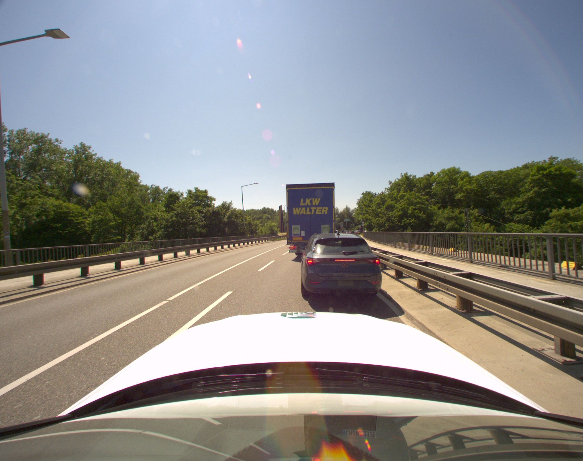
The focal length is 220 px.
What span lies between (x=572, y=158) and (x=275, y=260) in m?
84.8

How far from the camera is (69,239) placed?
3394 centimetres

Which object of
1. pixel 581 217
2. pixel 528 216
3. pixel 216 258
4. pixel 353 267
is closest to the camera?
pixel 353 267

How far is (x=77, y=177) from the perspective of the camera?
161 ft

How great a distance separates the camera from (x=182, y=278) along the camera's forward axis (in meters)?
7.30

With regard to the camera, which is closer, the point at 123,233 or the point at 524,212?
the point at 123,233

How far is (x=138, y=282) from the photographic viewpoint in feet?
22.3

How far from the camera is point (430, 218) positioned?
4657 cm

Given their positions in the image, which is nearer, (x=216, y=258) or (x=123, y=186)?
(x=216, y=258)

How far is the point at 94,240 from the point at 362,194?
216 feet

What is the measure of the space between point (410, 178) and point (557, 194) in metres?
29.0

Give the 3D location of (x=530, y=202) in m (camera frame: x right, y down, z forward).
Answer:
(50.47, -5.58, 46.93)

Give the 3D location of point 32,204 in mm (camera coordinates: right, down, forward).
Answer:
(-38407, -3562, 31889)

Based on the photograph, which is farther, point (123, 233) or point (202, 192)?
point (123, 233)

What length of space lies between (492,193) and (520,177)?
642cm

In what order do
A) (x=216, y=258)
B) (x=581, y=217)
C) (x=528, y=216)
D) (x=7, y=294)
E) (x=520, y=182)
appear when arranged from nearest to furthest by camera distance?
(x=7, y=294)
(x=216, y=258)
(x=581, y=217)
(x=528, y=216)
(x=520, y=182)

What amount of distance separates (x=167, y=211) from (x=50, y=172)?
31339 millimetres

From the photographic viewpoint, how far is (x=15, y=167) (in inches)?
1661

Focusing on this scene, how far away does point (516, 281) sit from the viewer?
4754 millimetres

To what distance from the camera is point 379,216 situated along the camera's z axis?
5037 centimetres

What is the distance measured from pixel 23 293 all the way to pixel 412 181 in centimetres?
6892

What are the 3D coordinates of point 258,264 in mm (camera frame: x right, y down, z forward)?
(-1706, 1619, 10130)

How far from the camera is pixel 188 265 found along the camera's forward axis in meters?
10.3
